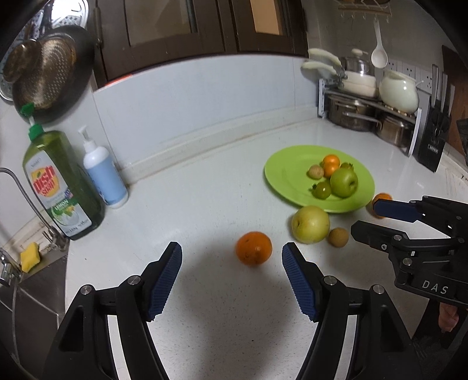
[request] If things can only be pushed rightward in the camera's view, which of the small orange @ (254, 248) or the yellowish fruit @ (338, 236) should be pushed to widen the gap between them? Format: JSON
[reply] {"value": "the yellowish fruit"}
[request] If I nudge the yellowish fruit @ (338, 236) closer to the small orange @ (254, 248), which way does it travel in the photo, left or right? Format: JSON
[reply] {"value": "left"}
